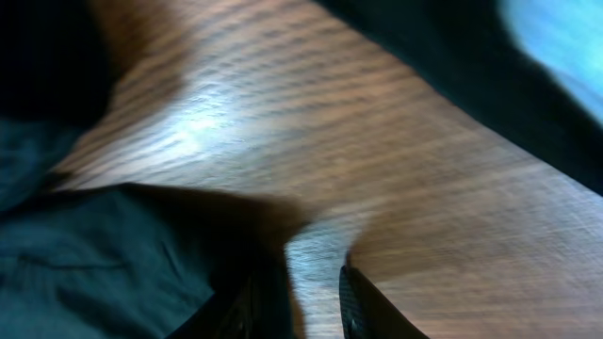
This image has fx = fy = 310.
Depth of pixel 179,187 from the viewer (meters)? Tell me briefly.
From where the picture was taken, pixel 179,187 is about 0.104 meters away.
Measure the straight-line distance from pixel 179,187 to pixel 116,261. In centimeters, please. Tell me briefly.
Pixel 179,187 and pixel 116,261 are 4.1 centimeters apart.
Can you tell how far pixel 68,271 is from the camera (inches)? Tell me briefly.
The camera sees pixel 68,271 at a depth of 4.9 inches.
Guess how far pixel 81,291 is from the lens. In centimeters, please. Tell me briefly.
The z-distance from the camera to pixel 81,291 is 12.7 centimeters.
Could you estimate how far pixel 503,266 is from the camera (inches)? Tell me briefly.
The distance between the lens and pixel 503,266 is 3.4 inches.
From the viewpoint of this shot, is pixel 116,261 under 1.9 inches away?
Nope.
